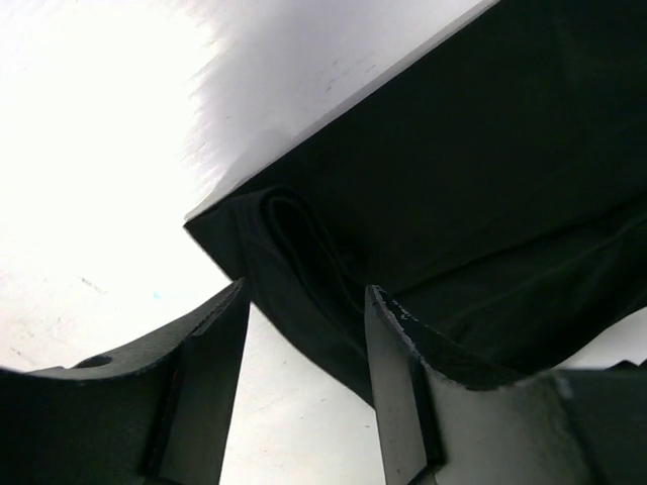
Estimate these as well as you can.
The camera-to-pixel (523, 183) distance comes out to 220 millimeters.
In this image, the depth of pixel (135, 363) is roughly 73 millimeters.
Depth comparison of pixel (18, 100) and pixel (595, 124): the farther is pixel (595, 124).
